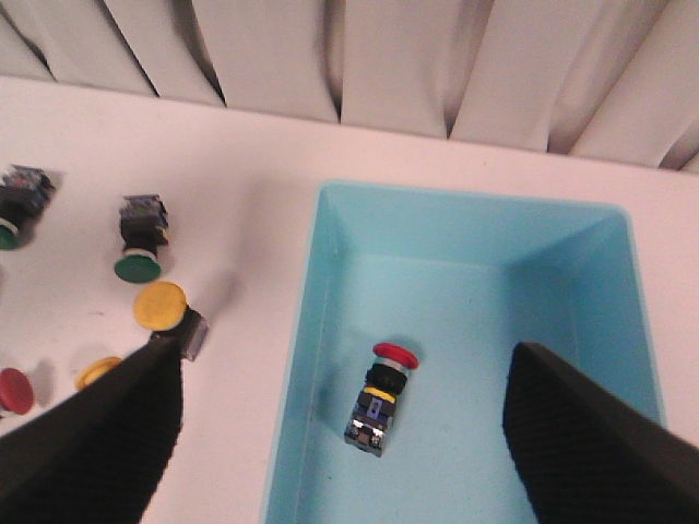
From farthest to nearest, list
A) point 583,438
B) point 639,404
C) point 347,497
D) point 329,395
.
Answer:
point 329,395, point 347,497, point 639,404, point 583,438

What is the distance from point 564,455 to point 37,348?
0.48 metres

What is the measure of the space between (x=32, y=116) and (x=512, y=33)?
50.5cm

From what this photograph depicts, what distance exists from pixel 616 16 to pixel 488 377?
301 millimetres

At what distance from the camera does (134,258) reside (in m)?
0.47

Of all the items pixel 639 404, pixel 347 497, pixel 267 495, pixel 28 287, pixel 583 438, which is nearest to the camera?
pixel 583 438

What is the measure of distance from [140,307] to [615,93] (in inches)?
17.03

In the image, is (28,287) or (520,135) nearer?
(28,287)

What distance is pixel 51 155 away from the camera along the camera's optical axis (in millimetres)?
569

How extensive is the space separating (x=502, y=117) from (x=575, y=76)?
0.238ft

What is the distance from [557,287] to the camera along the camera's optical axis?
491mm

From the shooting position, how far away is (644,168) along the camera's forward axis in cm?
56.1

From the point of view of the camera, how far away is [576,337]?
0.46 metres

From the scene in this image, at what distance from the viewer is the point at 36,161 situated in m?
0.57

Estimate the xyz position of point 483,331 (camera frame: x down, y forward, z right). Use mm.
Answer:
(72, 472, 120)

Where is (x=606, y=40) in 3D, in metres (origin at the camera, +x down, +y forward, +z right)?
(-0.168, 0.438, 0.210)

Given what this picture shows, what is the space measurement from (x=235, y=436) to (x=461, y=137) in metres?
0.37

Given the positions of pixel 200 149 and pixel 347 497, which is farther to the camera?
pixel 200 149

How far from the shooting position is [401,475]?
0.41m

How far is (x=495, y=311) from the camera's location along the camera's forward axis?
1.578ft

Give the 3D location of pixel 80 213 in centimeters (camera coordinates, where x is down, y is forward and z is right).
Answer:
(-3.6, 53.4, -26.2)

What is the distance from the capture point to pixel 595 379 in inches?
16.39

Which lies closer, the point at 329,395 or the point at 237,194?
the point at 329,395
